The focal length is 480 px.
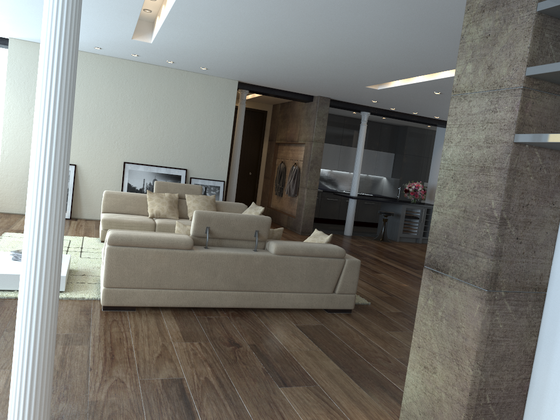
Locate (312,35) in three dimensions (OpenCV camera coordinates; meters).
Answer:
(0.38, -2.02, 5.62)

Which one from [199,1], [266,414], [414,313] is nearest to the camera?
[266,414]

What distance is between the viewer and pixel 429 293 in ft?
9.23

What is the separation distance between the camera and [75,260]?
5.83m

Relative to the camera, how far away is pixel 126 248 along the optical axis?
4.29 meters

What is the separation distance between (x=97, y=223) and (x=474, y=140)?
24.5 ft

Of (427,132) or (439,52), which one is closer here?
(439,52)

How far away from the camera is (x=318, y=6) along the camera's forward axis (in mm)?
4562

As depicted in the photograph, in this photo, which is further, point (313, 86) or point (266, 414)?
point (313, 86)

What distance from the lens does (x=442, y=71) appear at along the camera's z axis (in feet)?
21.5

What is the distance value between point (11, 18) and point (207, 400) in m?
6.27

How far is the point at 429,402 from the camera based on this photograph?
2735mm

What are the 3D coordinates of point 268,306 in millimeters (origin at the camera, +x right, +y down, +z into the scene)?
(-117, 961, 4830)

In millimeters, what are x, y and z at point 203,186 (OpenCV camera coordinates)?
(-1524, -461, 9619)

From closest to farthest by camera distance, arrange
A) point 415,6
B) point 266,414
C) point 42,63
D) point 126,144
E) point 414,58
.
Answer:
point 42,63, point 266,414, point 415,6, point 414,58, point 126,144

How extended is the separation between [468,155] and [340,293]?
280cm

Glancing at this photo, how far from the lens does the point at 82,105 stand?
8.70m

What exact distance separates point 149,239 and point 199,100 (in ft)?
18.4

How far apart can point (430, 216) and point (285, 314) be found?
25.8 feet

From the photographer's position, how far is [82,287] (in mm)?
4828

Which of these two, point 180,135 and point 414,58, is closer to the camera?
point 414,58

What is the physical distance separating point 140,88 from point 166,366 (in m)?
6.79

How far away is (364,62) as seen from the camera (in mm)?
6636
